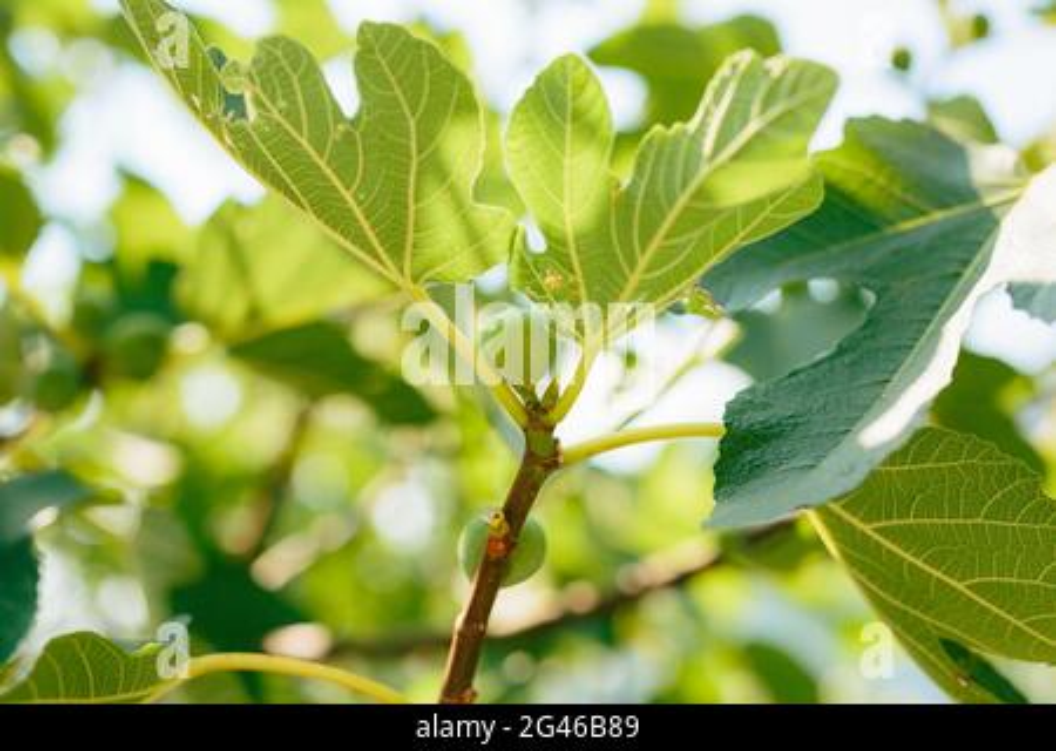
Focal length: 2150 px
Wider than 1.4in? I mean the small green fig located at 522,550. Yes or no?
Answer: no
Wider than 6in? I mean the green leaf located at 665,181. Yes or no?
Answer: no
